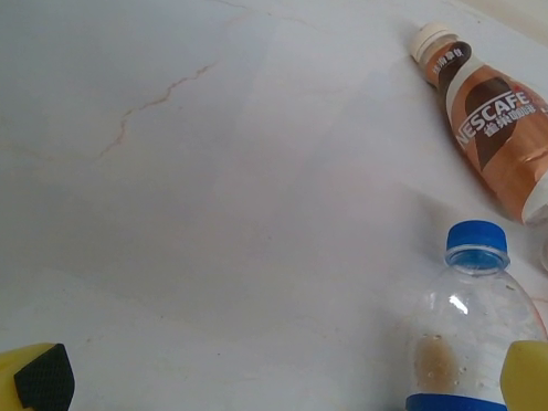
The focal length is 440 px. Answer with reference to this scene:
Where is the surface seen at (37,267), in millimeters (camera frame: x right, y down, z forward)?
(-104, 27, 190)

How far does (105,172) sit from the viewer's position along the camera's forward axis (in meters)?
0.220

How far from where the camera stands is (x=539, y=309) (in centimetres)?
26.8

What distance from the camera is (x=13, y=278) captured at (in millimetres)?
185

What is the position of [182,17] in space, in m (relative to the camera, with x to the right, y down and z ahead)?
(-0.060, -0.125, 0.287)

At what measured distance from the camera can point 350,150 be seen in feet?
0.915

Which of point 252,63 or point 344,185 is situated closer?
point 344,185

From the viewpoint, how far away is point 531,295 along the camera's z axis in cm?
27.1

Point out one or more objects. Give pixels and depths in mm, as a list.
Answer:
- Pepsi bottle (465, 358): 194 mm

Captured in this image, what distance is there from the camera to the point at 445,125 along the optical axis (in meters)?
0.320

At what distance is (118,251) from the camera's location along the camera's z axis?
0.670 feet

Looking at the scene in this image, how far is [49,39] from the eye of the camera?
246 millimetres

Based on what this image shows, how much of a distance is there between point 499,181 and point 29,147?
0.270 m

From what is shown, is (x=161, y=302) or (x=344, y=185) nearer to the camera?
(x=161, y=302)

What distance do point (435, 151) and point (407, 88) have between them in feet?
0.185

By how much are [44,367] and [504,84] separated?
0.297 metres

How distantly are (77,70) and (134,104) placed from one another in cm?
3.7

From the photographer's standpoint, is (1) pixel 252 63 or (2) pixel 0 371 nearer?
(2) pixel 0 371
